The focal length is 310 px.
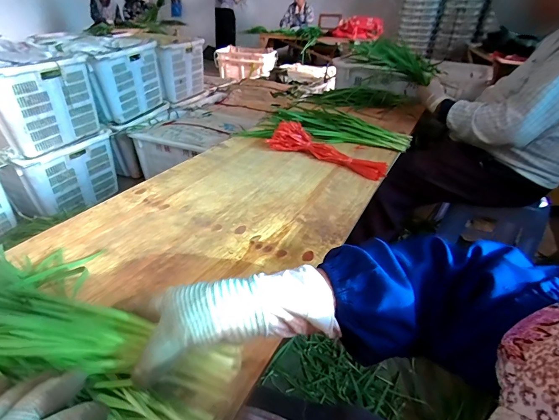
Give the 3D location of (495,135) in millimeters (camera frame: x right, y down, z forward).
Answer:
(608, -211, 882)

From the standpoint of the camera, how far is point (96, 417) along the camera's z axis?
0.238 metres

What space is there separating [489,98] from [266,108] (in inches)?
60.19

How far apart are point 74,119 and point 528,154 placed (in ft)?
6.059

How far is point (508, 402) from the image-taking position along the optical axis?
0.204 metres

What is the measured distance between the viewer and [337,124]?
38.93 inches

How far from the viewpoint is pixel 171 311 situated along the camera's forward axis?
25.7 cm

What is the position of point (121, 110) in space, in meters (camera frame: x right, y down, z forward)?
(-0.906, -0.571, 1.803)

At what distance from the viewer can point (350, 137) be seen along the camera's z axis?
3.092 feet

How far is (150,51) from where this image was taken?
1887 mm

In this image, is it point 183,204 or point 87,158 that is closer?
point 183,204

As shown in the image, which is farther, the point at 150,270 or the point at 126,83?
the point at 126,83

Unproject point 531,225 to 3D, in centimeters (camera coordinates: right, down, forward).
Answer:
(91.2, 5.7, 113.7)

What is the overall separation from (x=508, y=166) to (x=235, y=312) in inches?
41.68

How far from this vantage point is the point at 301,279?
0.280 metres

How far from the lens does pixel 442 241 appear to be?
28.8 centimetres

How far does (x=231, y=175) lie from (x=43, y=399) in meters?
0.565

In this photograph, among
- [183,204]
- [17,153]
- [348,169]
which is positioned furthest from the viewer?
[17,153]

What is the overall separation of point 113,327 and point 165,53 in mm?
2132

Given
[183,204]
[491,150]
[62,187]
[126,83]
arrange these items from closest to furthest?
[183,204] → [491,150] → [62,187] → [126,83]

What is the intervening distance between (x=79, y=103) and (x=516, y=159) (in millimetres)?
1823

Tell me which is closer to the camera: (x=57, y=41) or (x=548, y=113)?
(x=548, y=113)

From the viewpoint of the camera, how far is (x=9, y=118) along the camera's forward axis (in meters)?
1.275
